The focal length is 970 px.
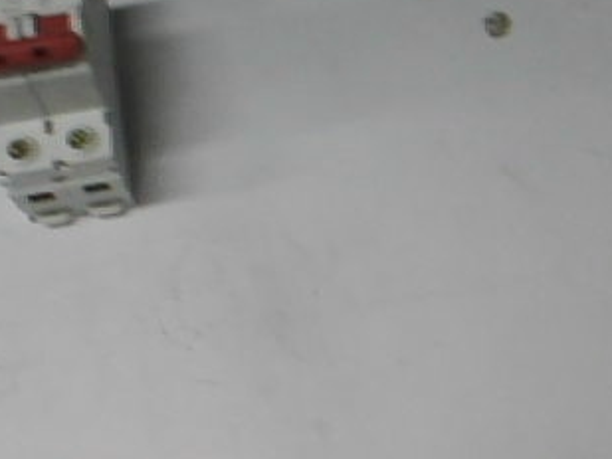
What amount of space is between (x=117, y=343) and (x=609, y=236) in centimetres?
16.2

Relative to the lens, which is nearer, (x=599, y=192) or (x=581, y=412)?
(x=581, y=412)

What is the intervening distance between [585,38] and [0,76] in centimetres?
19.9

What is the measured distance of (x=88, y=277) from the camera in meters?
0.317

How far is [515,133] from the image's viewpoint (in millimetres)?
337

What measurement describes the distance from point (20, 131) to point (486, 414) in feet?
0.541

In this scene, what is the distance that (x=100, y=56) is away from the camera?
298mm

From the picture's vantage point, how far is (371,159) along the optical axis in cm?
33.4

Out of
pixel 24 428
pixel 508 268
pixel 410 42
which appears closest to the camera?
pixel 24 428

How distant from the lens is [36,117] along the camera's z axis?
0.945ft

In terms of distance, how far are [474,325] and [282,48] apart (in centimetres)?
11.9

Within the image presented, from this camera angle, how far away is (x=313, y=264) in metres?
0.319

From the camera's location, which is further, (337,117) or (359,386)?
(337,117)

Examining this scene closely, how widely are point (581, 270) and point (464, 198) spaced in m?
0.043

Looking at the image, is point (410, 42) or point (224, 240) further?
point (410, 42)

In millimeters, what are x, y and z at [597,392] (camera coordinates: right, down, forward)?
(89, 50, 304)

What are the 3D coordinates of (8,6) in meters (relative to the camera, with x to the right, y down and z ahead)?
(-0.082, -0.062, 0.271)

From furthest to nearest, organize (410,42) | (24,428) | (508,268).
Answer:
(410,42), (508,268), (24,428)

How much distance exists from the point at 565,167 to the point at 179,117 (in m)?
0.131

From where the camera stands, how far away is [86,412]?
0.983ft

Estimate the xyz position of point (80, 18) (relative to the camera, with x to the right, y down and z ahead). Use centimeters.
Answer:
(-6.2, -5.8, 27.1)

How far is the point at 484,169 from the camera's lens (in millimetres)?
332

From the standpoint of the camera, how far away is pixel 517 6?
1.167 ft
